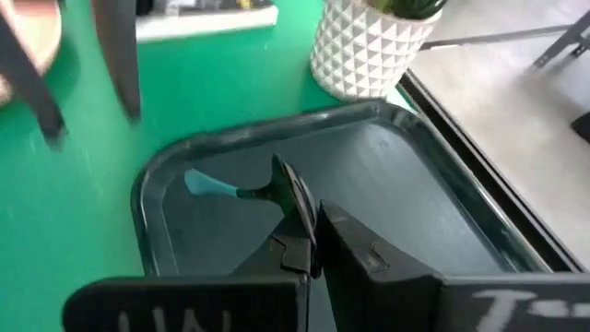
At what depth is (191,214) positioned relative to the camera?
0.276m

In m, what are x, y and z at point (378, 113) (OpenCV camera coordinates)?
(0.111, -0.066, 0.389)

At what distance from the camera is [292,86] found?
0.401 metres

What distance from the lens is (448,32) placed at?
2275mm

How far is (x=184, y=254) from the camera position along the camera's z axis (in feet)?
0.840

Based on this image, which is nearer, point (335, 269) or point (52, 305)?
point (335, 269)

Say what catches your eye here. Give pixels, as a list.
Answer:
- spoon (241, 190)

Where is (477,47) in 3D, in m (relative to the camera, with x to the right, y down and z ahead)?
(1.384, -0.882, 2.239)

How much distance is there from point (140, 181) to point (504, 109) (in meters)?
2.202

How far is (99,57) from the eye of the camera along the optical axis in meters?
0.360

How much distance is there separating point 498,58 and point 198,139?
102.84 inches

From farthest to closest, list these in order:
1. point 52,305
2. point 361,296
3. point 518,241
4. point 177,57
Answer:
1. point 177,57
2. point 518,241
3. point 52,305
4. point 361,296

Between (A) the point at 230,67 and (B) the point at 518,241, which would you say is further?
(A) the point at 230,67

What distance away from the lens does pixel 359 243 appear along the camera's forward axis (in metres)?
0.072

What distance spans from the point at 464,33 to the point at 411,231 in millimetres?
2577

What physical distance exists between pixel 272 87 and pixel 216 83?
7.1cm

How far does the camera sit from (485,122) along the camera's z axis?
1764 mm

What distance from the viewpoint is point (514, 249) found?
31.0 centimetres
